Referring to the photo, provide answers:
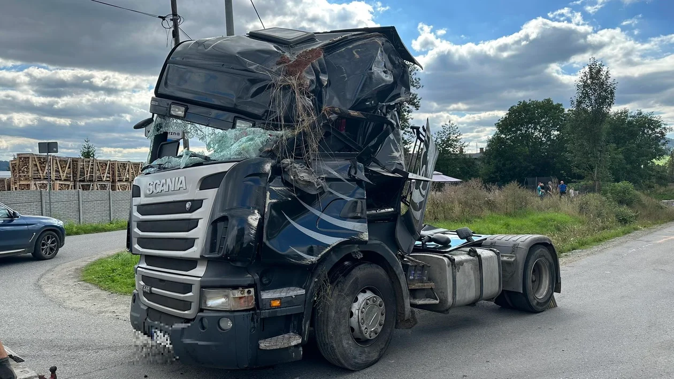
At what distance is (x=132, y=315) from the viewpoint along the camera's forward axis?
4859 millimetres

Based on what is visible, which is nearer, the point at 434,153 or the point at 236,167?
the point at 236,167

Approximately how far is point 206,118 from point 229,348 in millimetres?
2108

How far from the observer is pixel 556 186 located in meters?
28.1

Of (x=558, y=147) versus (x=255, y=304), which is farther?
(x=558, y=147)

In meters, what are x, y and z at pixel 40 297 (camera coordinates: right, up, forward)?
(-4.91, -1.79, 8.30)

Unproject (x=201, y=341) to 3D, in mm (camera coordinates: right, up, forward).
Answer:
(-1070, -1208, 3967)

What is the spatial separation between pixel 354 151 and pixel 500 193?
57.1 ft

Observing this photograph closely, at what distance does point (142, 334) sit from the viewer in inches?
181

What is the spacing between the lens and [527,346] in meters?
5.57

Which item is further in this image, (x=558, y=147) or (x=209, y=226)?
(x=558, y=147)

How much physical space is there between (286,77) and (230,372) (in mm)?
2818

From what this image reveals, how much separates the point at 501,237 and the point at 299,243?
421 cm

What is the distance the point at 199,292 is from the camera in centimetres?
400

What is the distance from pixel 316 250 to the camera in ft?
13.8

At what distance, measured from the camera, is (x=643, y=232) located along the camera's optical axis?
1964 cm

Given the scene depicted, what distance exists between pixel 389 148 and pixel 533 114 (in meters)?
61.4

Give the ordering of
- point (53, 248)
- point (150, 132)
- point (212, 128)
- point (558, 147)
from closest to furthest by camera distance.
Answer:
1. point (212, 128)
2. point (150, 132)
3. point (53, 248)
4. point (558, 147)

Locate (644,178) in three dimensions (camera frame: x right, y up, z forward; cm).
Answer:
(3158, 110, 5144)

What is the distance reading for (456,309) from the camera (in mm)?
7480

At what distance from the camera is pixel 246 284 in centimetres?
393

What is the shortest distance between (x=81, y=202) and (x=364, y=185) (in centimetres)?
2079

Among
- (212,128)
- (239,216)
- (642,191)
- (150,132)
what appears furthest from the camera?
(642,191)
